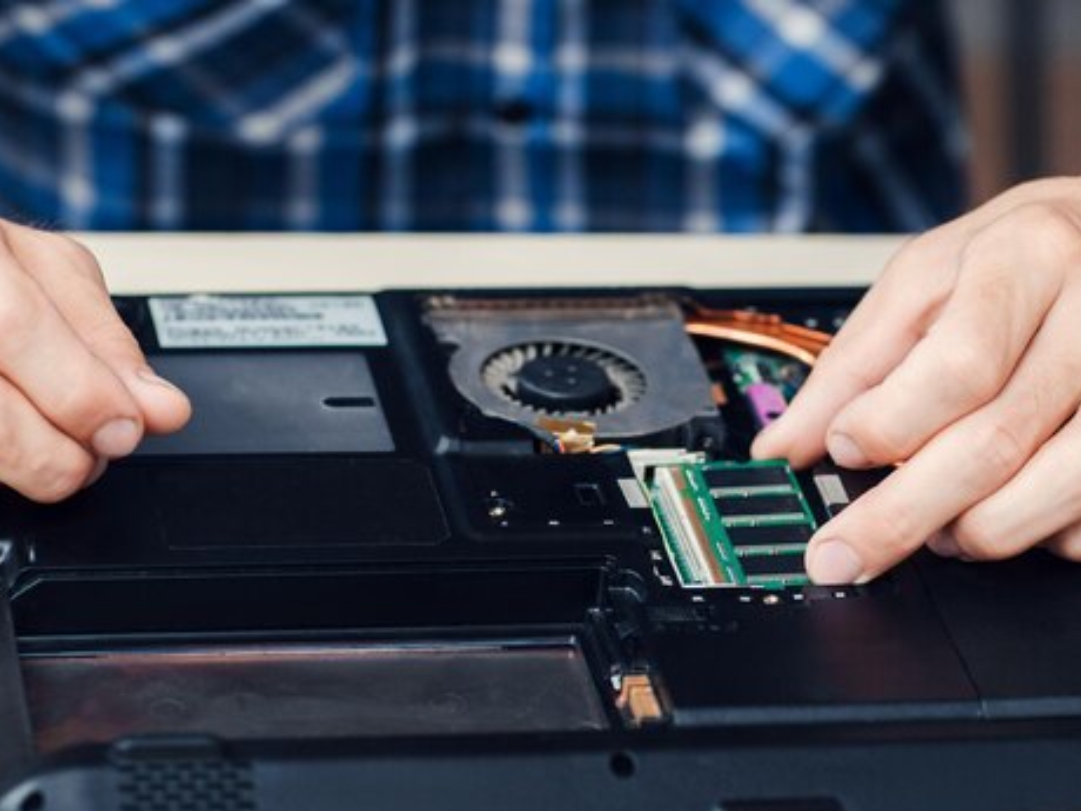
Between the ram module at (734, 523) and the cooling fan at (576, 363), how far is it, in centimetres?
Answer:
7.8
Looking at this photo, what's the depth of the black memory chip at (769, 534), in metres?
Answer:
0.885
